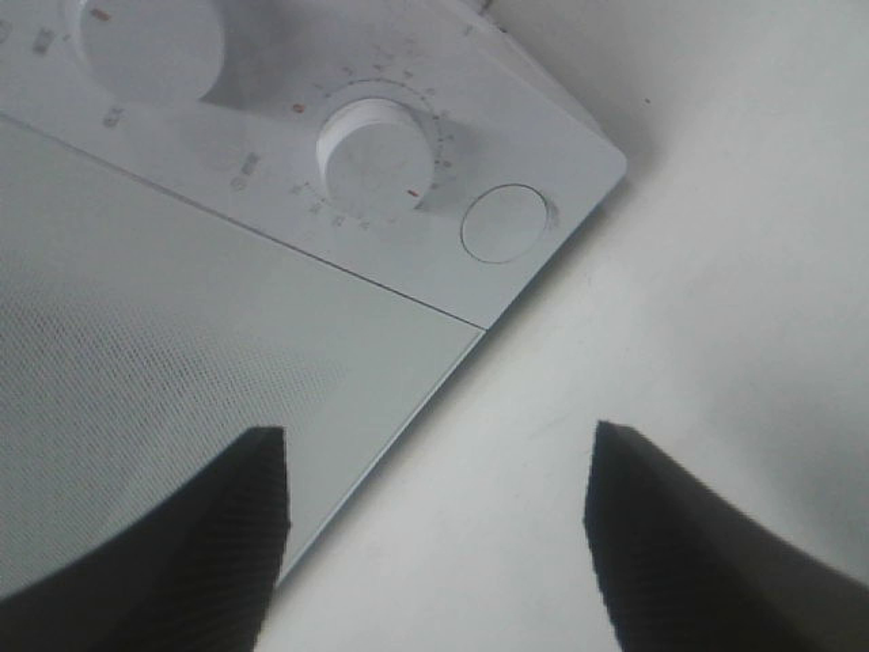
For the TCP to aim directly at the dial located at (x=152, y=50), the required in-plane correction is 7.4cm to the left and 6.9cm up.
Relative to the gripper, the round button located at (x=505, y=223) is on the right.
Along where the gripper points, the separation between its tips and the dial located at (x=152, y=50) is 9.5cm.
